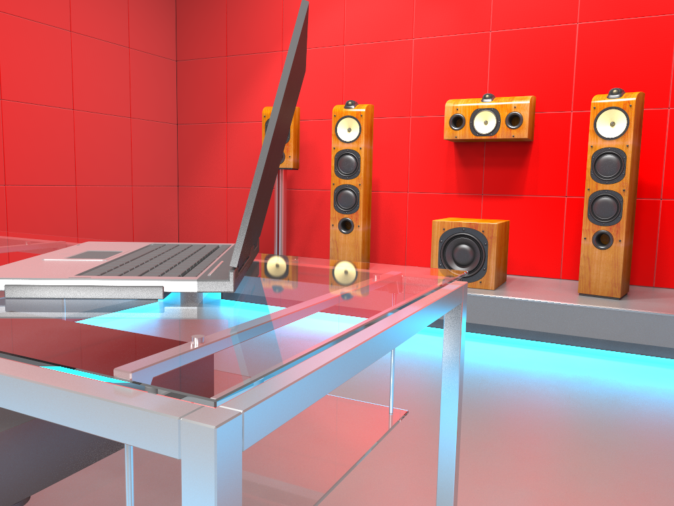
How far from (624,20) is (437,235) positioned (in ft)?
5.26

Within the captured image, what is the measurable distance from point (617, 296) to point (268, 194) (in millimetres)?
2619

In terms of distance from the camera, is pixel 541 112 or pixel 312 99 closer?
pixel 541 112

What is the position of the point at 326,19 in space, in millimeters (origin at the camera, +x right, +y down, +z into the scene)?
(-76, -1631, 4080)

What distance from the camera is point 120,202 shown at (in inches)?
169

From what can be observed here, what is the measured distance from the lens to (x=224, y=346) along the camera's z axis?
0.41 metres

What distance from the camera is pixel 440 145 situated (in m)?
3.80

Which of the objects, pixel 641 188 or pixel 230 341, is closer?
pixel 230 341

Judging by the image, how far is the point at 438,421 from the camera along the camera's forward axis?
6.56 feet

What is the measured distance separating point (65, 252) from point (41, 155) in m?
3.36

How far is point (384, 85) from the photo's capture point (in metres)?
3.93

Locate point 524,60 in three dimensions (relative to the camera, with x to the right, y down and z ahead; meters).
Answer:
(1.13, -1.16, 3.52)

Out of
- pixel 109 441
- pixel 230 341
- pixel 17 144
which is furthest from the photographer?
pixel 17 144

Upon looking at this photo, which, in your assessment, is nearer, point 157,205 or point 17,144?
point 17,144

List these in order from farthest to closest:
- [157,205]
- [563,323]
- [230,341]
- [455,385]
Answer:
[157,205] → [563,323] → [455,385] → [230,341]

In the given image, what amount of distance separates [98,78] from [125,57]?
31 centimetres

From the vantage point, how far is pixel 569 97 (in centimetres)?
343

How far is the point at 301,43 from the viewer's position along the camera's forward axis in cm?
61

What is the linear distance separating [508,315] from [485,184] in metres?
1.07

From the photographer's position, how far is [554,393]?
7.54 feet

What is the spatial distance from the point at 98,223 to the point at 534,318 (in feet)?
9.78

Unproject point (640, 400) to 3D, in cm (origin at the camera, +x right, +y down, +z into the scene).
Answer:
(116, 57, 224)

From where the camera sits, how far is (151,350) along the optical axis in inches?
15.7
